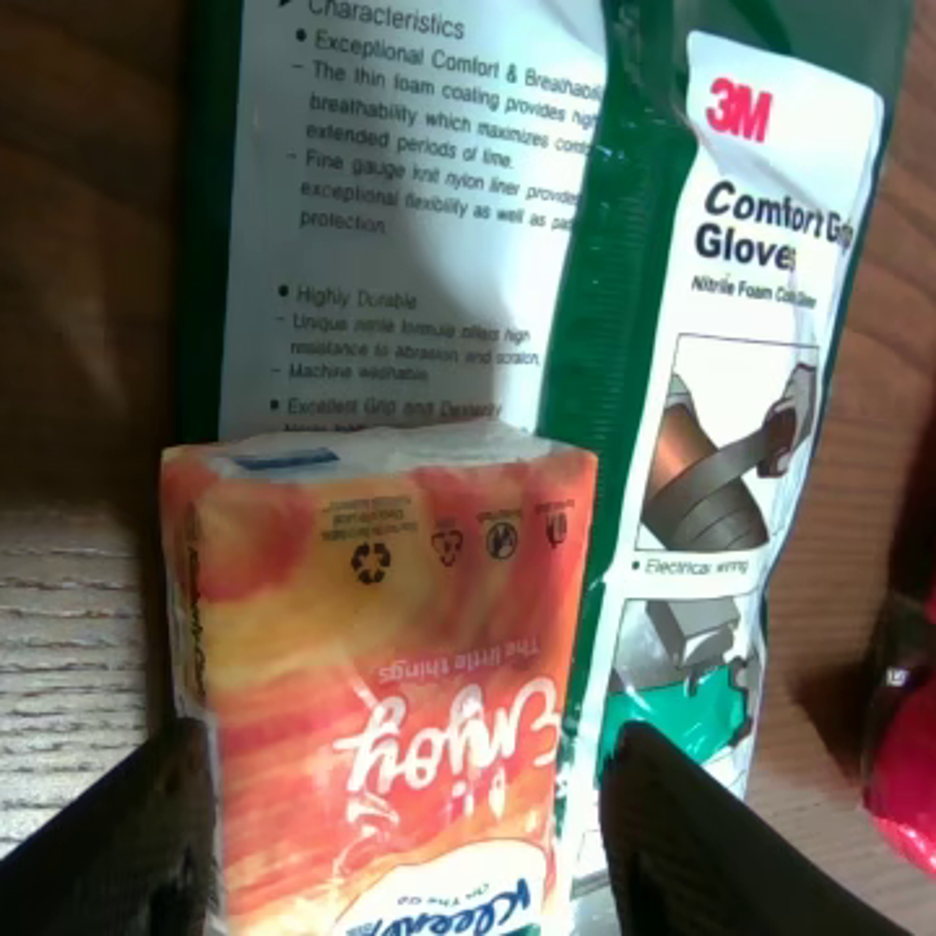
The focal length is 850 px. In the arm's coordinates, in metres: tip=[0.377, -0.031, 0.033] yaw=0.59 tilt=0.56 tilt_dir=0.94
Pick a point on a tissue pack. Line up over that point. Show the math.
Tissue pack: at (375, 703)
Spot straight below the gripper: (392, 768)
Error right in the image ~ -0.002 m
Error up in the image ~ 0.008 m
Image right, in the arm's axes = (cos(yaw), sin(yaw)) = (cos(0.59), sin(0.59)) = (0.831, 0.556)
Image up, in the arm's axes = (-sin(yaw), cos(yaw)) = (-0.556, 0.831)
Move = error right * image right + error up * image up = -0.002 * (0.831, 0.556) + 0.008 * (-0.556, 0.831) = (-0.006, 0.006) m
Goal = tip + move = (0.377, -0.031) + (-0.006, 0.006) = (0.371, -0.025) m
Distance to move = sqrt((-0.006)**2 + 0.006**2) = 0.008 m
Lined up before the move (within 0.02 m)? 0.008 < 0.02, so yes
